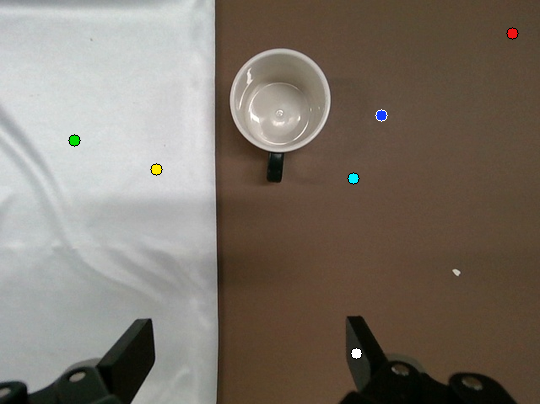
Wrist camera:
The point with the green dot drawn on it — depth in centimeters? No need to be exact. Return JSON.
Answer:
{"value_cm": 40}
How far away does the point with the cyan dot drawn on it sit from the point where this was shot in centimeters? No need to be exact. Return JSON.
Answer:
{"value_cm": 40}
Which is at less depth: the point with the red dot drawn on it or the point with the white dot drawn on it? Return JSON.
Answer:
{"value": "point with the white dot drawn on it"}
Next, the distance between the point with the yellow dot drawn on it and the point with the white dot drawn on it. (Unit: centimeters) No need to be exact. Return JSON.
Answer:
{"value_cm": 34}
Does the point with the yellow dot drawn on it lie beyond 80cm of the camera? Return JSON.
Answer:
{"value": false}
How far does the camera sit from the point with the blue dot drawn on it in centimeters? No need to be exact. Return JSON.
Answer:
{"value_cm": 39}
